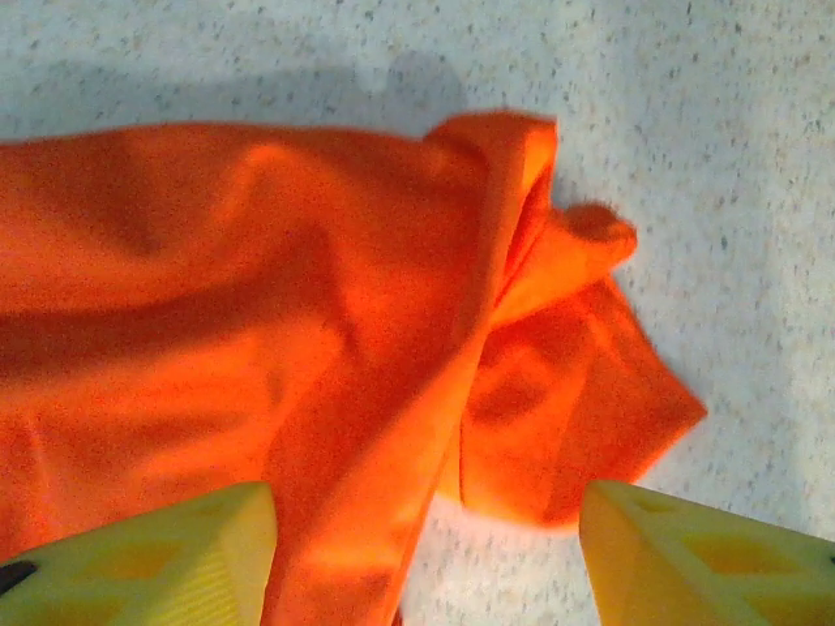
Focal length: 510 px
Q1. My fingers vs the orange cloth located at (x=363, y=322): how far apart, left to right? Tell me briefly.
A1. Best guess: 0.022 m to the left.

Q2. How much reach is still needed along the approach axis to get level with the orange cloth? Tell me briefly.
A2. 0.096 m along the approach axis.

